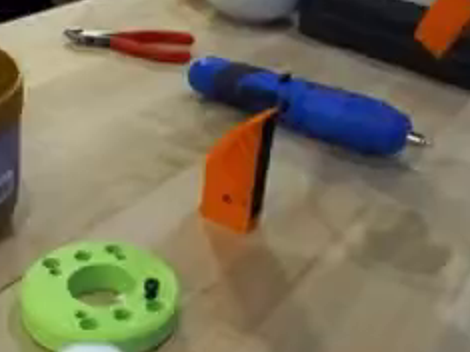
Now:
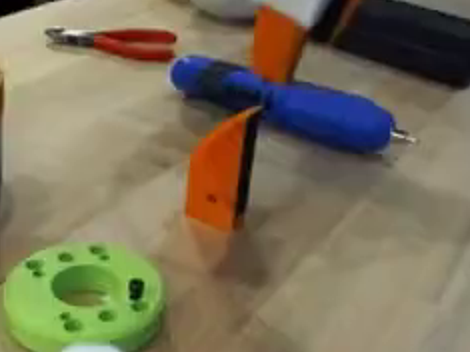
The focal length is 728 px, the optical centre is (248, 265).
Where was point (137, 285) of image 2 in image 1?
[152, 284]
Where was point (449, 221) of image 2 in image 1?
[464, 224]
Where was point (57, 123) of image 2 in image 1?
[74, 122]
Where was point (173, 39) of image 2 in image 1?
[190, 40]
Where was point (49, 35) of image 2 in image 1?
[67, 35]
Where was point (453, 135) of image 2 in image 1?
[469, 138]
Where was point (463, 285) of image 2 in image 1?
out of view
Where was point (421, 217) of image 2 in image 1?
[436, 220]
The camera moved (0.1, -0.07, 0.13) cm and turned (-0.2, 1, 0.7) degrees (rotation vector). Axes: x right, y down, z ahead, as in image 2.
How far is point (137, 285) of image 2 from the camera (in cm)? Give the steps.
Match in image 1: (152, 284)
Lens distortion: small
With the camera's turn undone = (152, 284) rotated by (0.2, -1, -0.7) degrees = (139, 283)
Shift in x = 139 − 137 = 2 px, too small to triangulate
Depth ≈ 40.6 cm
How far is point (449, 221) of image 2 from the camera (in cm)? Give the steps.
Match in image 1: (464, 224)
Lens distortion: small
With the camera's turn undone = (464, 224) rotated by (0.2, -1, -0.7) degrees = (450, 219)
Shift in y = 219 − 221 = -2 px, too small to triangulate
Depth ≈ 55.6 cm
